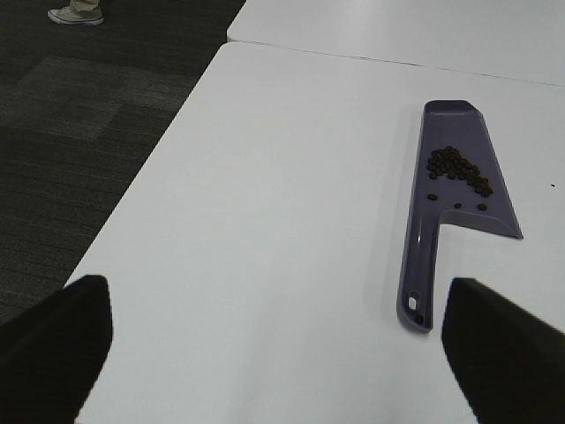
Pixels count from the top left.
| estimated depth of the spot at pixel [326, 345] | 37.8 centimeters. |
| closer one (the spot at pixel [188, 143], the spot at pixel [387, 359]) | The spot at pixel [387, 359]. |
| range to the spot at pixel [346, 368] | 36.5 centimeters. |
